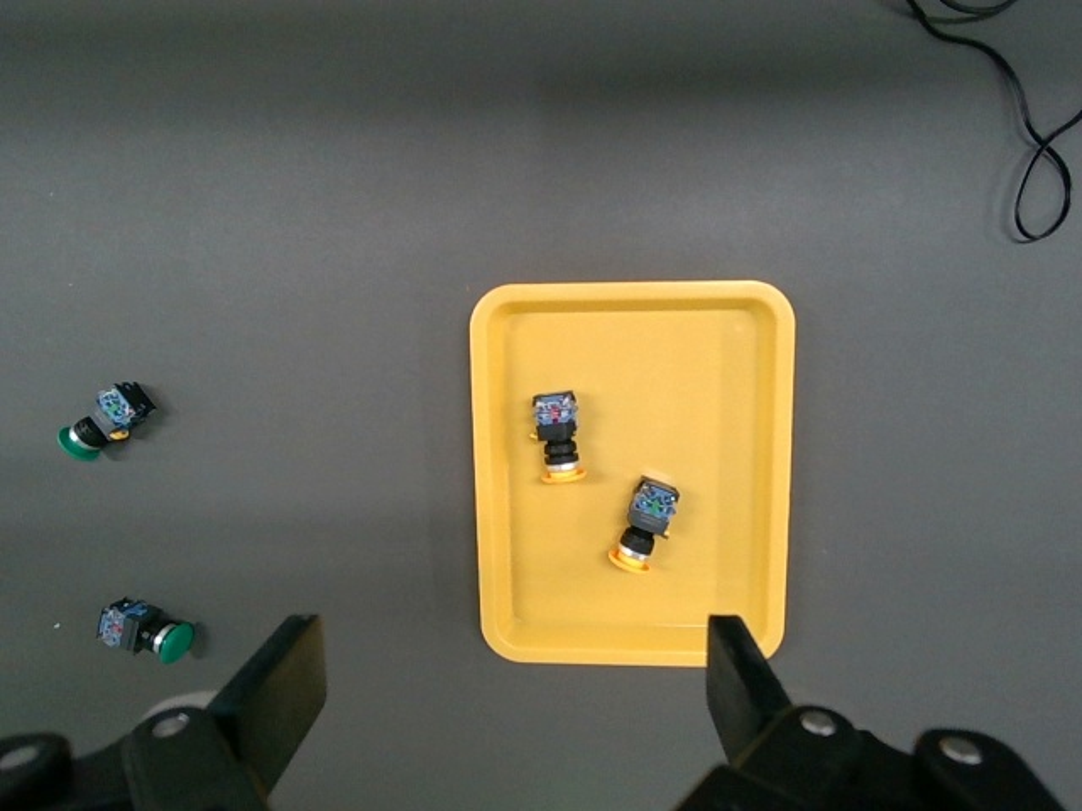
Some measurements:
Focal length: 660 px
* **the yellow tray real width:** 264 mm
